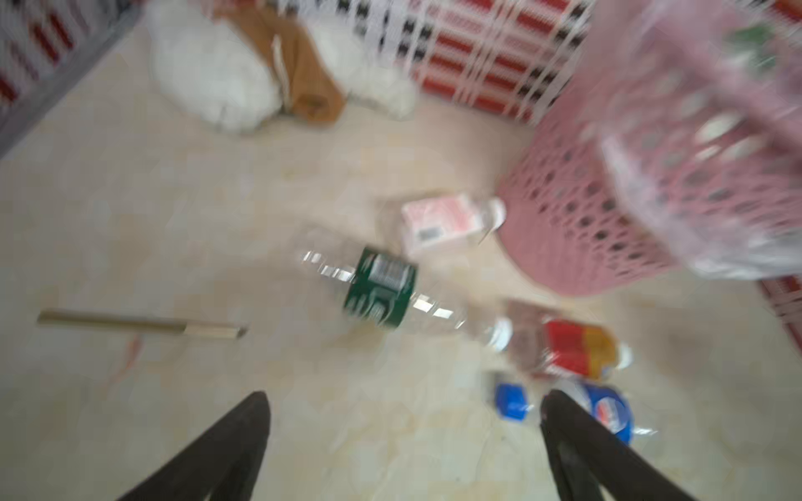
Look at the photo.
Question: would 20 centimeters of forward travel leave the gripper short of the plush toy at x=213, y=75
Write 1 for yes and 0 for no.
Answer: 1

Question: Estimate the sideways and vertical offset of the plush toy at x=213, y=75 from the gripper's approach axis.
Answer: It's 0.190 meters left and 0.105 meters up in the gripper's frame.

